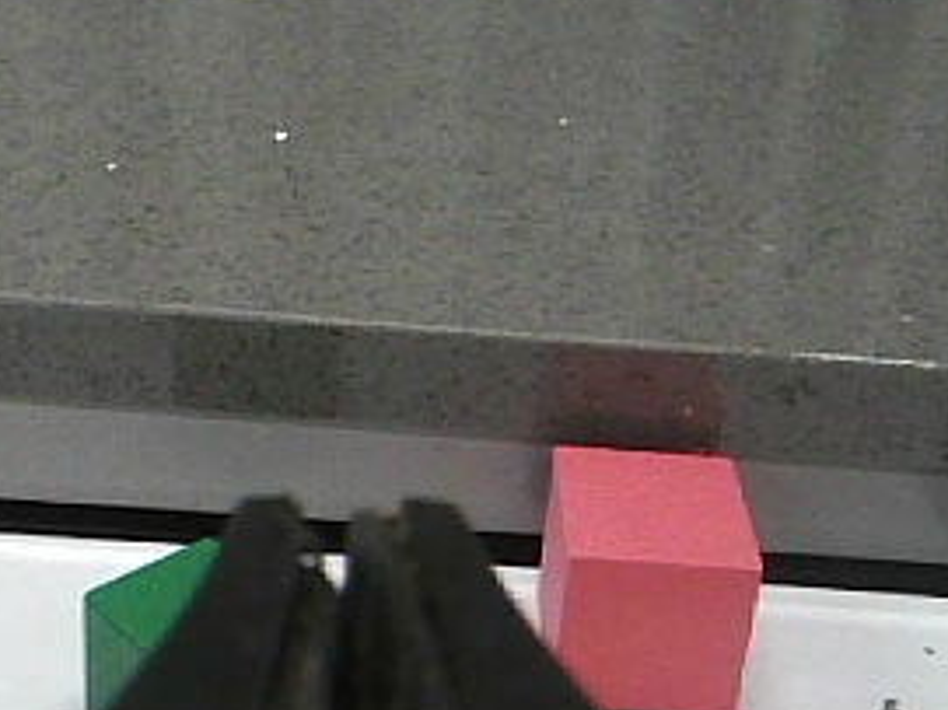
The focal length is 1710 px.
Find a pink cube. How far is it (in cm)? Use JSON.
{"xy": [648, 536], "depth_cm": 52.9}
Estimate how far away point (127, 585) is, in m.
0.51
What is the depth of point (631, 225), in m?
0.65
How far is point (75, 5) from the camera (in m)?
0.83
